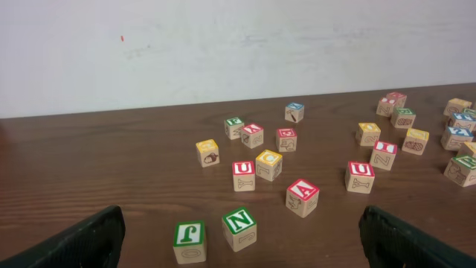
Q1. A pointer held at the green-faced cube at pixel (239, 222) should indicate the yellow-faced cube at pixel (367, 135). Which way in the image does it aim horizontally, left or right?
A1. Right

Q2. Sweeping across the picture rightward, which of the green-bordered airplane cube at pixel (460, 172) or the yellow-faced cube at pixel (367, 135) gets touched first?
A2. The yellow-faced cube

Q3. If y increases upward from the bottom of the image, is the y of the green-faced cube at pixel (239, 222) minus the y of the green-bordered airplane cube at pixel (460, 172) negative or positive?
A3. Negative

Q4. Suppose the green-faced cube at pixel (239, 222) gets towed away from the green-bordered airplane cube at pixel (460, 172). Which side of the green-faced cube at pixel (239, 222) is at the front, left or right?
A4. Left

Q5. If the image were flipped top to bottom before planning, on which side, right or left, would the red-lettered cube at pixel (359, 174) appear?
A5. Right

